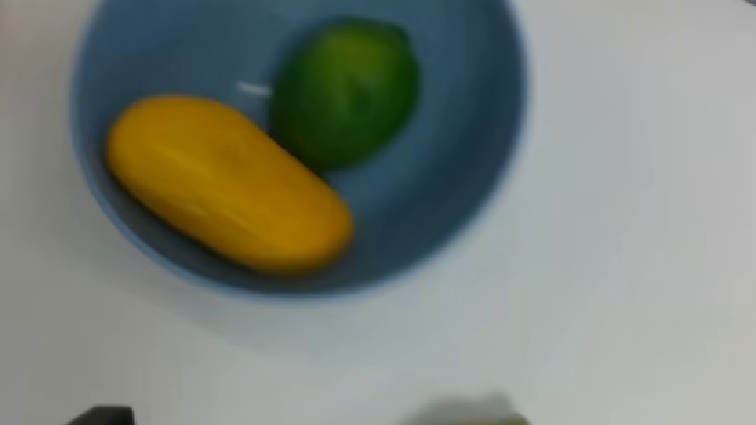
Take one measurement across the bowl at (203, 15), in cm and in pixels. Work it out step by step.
Physical size ≈ 19.6 cm
Edges: (72, 109), (523, 109)
Size in pixels = 523 - 72 = 451 px
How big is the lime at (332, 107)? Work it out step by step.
Physical size ≈ 8.0 cm
Edges: (292, 152), (402, 31)
Size in pixels = sqrt((402 - 292)^2 + (152 - 31)^2) = 164 px
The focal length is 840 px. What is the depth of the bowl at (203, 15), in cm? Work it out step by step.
Distance from the camera = focal length * physical size / size in pixels = 840 * 19.6 / 451 = 36.5 cm
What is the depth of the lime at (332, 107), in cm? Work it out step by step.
Distance from the camera = focal length * physical size / size in pixels = 840 * 8.0 / 164 = 41.0 cm
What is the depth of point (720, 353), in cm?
43.9
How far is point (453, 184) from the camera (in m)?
0.406
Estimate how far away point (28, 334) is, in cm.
42.5
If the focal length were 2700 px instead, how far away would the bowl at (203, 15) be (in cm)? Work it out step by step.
Distance from the camera = focal length * physical size / size in pixels = 2700 * 19.6 / 451 = 117.3 cm
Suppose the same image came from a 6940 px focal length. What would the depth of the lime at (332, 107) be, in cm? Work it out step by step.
Distance from the camera = focal length * physical size / size in pixels = 6940 * 8.0 / 164 = 338.5 cm
